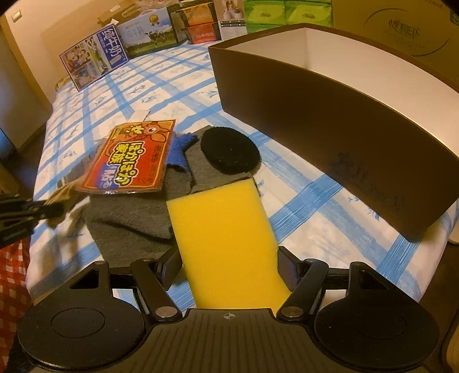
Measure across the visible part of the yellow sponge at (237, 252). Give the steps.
Actual size ~ 6.1 cm
Opposite edges: (184, 267), (276, 242)
Size in pixels = sqrt((276 - 184)**2 + (267 - 242)**2) = 95 px
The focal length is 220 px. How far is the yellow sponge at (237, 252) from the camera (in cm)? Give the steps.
Distance = focal length * actual size / size in pixels = 220 * 6.1 / 95 = 14.1 cm
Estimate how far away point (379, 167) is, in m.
0.162
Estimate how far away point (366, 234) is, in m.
0.186
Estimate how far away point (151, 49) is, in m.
0.743
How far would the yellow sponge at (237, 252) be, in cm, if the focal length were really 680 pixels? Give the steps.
Distance = focal length * actual size / size in pixels = 680 * 6.1 / 95 = 43.7 cm
